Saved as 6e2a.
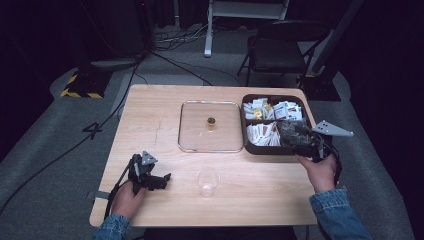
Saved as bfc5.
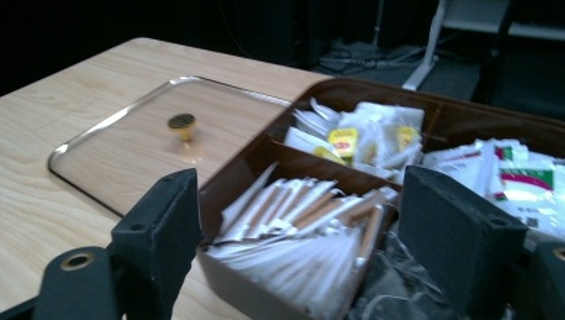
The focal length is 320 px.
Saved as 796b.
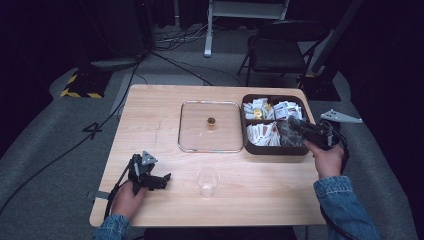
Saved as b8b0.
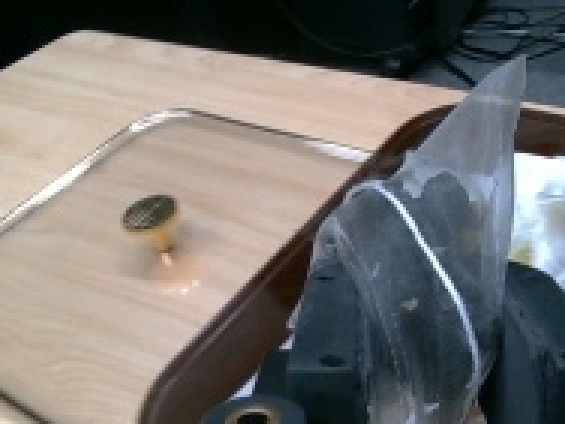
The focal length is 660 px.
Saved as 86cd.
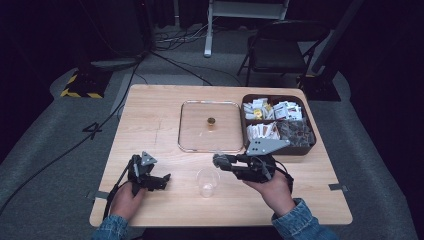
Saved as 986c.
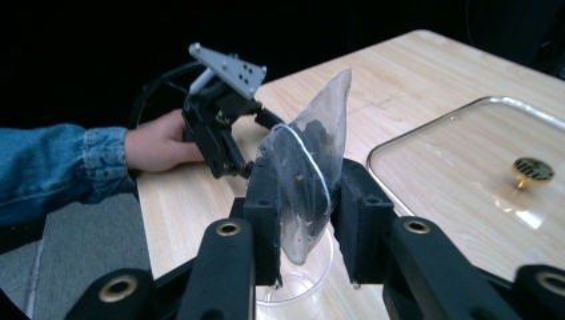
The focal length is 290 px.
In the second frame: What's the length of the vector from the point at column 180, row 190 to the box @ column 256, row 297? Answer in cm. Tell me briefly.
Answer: Best guess: 13.4 cm.
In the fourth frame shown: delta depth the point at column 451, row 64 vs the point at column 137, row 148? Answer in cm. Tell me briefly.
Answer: Around 134.3 cm deeper.
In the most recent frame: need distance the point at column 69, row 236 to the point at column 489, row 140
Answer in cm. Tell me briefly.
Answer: approx 136.0 cm
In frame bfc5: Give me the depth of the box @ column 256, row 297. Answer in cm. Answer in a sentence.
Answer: The camera is 19.3 cm from the box @ column 256, row 297.
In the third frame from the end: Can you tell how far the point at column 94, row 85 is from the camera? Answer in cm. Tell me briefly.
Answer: Depth: 62.2 cm.
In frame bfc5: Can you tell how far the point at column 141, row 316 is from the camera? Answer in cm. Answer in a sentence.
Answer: It's roughly 6.9 cm from the lens.
